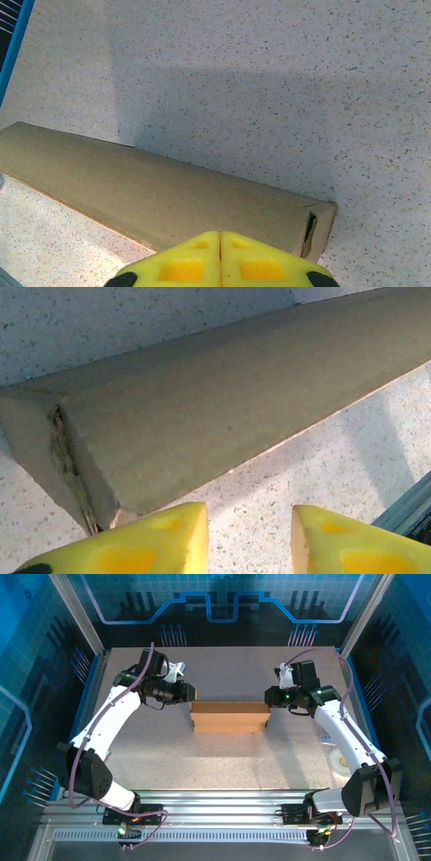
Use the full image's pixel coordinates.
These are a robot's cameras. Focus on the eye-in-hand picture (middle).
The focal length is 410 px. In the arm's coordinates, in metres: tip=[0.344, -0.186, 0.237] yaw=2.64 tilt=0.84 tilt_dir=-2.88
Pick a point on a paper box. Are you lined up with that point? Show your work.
Paper box: at (254, 387)
Spot straight below the gripper: (187, 502)
Offset right in the picture: about 0.034 m
Offset up in the picture: about 0.034 m
Picture right, in the arm's axes = (cos(yaw), sin(yaw)) = (cos(2.64), sin(2.64)) = (-0.877, 0.481)
Picture up, in the arm's axes = (-sin(yaw), cos(yaw)) = (-0.481, -0.877)
Move = offset right * picture right + offset up * picture up = 0.034 * (-0.877, 0.481) + 0.034 * (-0.481, -0.877) = (-0.046, -0.013) m
Goal = tip + move = (0.344, -0.186) + (-0.046, -0.013) = (0.298, -0.199) m
Distance to move = sqrt((-0.046)^2 + (-0.013)^2) = 0.048 m
Lined up (within 0.02 m)? 0.048 >= 0.02, so no
